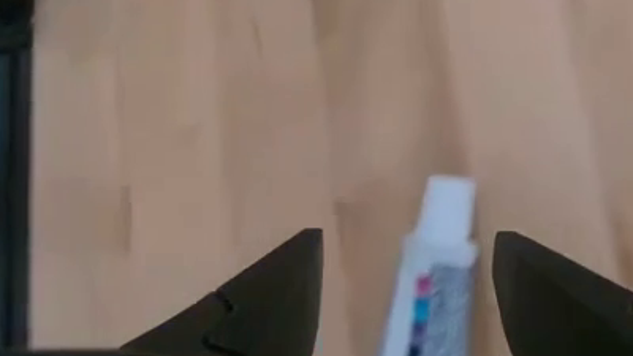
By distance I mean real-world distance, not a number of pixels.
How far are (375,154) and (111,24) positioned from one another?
14.6cm

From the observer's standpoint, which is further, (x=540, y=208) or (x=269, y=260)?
(x=540, y=208)

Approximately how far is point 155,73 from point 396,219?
12.7cm

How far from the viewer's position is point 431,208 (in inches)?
6.33

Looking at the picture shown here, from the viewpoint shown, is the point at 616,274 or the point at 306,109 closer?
the point at 616,274

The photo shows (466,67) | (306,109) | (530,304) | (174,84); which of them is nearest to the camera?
(530,304)

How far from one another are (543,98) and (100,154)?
7.40 inches

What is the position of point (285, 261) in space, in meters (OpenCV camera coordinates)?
(-0.005, 0.014, 0.089)

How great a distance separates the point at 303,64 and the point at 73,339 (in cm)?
15.1

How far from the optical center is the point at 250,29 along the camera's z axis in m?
0.219

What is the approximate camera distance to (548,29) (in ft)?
0.561

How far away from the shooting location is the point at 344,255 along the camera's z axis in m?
0.188

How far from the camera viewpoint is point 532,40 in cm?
17.2

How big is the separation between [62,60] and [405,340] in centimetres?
20.7

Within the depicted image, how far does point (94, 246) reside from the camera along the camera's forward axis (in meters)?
0.233

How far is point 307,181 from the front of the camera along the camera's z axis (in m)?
0.198

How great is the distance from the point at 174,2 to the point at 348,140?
0.108m

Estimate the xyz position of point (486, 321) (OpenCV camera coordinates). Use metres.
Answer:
(0.056, 0.048, 0.166)

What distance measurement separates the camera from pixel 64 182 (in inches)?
9.66

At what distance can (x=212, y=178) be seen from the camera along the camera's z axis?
0.215m

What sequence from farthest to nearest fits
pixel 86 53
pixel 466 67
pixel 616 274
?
pixel 86 53 → pixel 466 67 → pixel 616 274

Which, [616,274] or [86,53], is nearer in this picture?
[616,274]

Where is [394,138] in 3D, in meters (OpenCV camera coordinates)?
(0.029, -0.015, 0.187)
